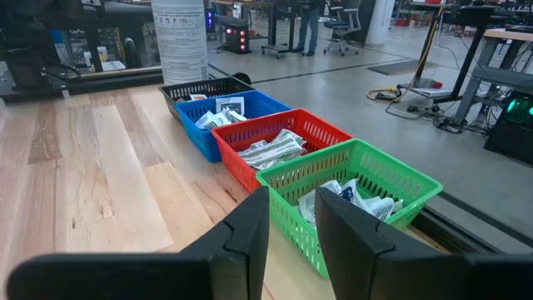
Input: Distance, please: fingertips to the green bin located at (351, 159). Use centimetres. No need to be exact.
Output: 25
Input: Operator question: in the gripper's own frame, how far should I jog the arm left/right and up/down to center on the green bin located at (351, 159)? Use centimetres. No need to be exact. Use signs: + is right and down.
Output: (9, 7)
